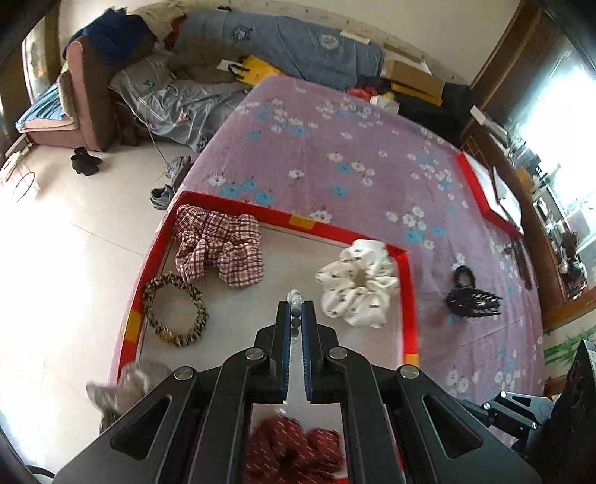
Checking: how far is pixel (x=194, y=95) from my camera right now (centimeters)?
It's 92.7cm away.
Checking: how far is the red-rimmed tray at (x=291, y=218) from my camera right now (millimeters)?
232mm.
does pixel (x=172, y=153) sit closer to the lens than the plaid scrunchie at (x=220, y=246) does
no
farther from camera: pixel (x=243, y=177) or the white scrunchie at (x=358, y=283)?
Pixel (x=243, y=177), it's more distant.
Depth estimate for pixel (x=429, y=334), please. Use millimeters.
Roughly 245mm from the viewpoint.
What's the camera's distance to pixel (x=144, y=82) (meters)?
The camera is 0.846m from pixel (x=144, y=82).
